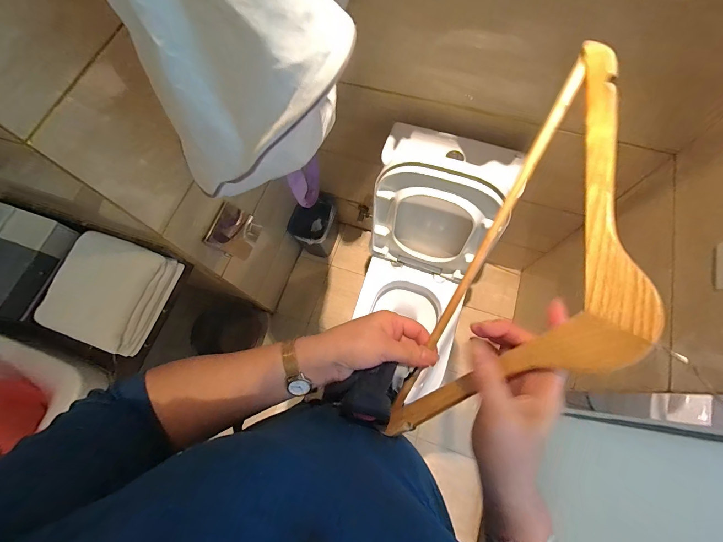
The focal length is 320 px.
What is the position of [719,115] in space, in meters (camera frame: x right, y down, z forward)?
(0.698, -0.304, 0.631)

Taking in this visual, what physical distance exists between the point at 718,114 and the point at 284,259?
134.8 centimetres

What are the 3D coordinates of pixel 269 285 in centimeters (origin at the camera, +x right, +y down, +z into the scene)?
(-40.1, 6.3, 140.4)

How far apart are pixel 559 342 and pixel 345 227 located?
139.3 cm

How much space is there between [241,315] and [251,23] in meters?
1.263

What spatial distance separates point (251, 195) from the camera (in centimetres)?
101.3

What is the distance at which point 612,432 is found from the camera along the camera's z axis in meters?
0.759

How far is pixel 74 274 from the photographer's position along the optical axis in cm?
79.5

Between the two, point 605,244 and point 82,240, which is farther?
point 82,240

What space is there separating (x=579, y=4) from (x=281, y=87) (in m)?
0.837

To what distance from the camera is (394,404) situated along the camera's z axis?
0.362 metres

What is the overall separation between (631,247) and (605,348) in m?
0.697

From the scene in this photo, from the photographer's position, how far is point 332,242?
163.2 cm

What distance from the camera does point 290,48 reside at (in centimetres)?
23.6

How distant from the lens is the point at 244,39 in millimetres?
236

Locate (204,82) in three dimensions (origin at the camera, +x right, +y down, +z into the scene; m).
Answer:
(-0.138, -0.166, 0.285)

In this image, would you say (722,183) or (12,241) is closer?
(722,183)

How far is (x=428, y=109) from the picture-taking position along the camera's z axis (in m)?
1.042

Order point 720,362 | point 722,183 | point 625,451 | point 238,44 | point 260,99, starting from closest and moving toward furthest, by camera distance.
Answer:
point 238,44
point 260,99
point 720,362
point 722,183
point 625,451

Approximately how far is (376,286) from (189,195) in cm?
64.0

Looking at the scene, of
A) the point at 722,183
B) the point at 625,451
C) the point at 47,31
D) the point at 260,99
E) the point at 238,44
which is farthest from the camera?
the point at 625,451

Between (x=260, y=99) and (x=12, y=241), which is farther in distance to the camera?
(x=12, y=241)

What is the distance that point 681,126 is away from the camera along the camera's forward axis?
0.688 m
